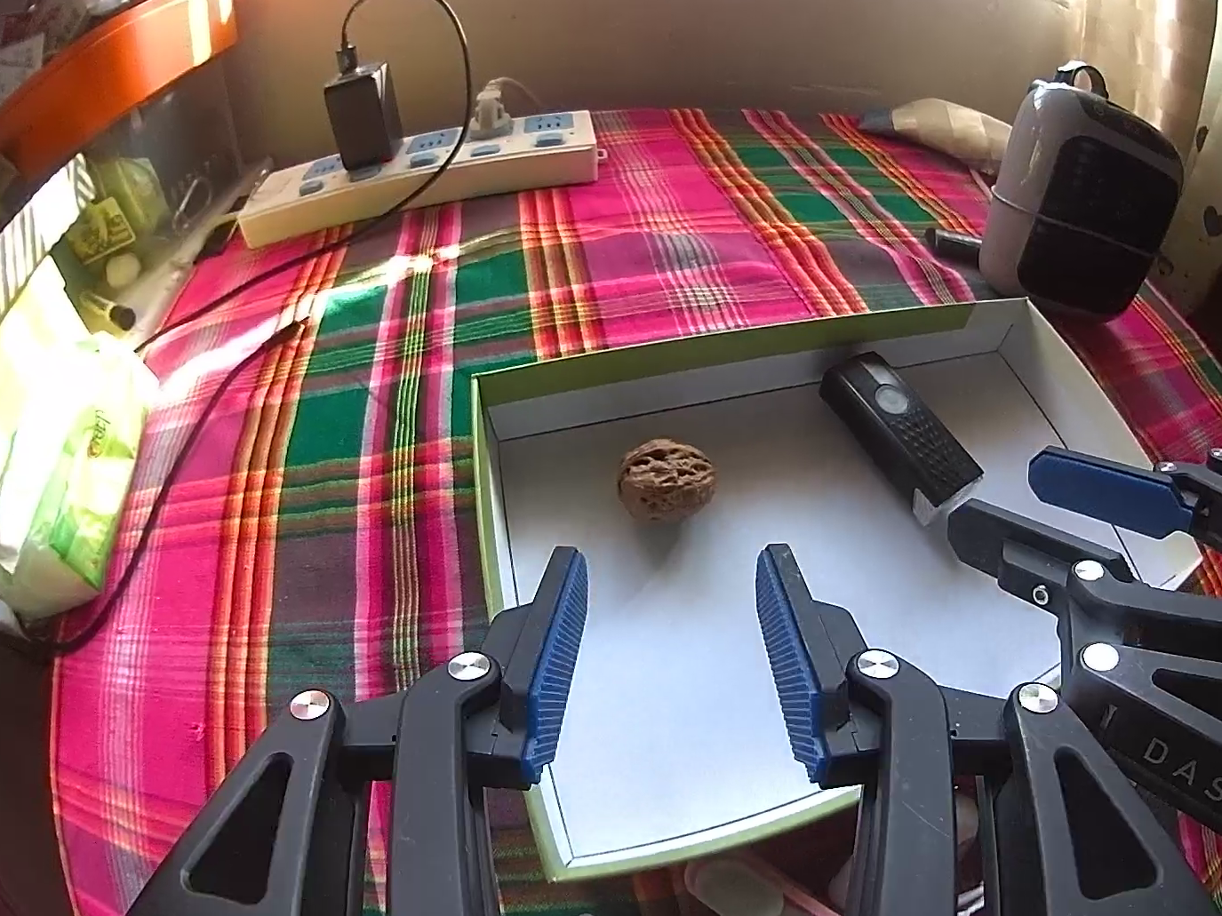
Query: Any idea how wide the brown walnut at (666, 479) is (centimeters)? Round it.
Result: 3 centimeters
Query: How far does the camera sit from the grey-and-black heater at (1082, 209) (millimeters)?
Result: 206 millimeters
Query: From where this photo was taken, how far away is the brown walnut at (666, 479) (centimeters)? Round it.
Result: 16 centimeters
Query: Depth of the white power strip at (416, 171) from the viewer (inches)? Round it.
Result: 11 inches
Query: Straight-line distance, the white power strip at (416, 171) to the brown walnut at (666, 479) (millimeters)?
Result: 263 millimeters
